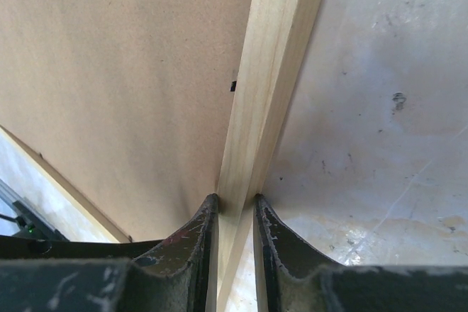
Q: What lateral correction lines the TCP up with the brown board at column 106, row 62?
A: 8cm to the left
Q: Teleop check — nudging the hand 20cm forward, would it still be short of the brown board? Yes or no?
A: no
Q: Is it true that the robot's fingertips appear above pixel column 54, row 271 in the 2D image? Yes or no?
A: yes
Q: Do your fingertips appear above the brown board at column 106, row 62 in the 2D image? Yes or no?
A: no
